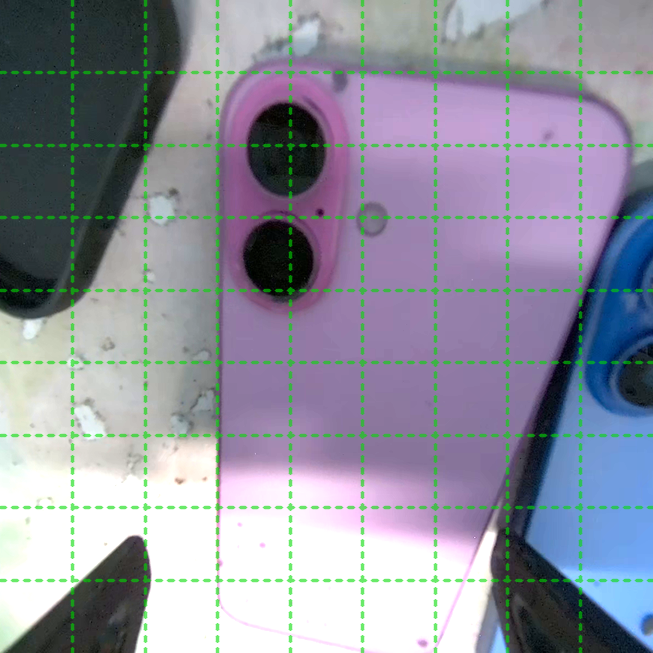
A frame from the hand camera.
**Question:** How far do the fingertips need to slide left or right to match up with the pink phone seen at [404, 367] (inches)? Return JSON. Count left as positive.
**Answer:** {"left_in": -0.8}

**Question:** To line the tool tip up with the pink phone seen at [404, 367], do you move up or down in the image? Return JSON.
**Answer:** {"estimate": "up"}

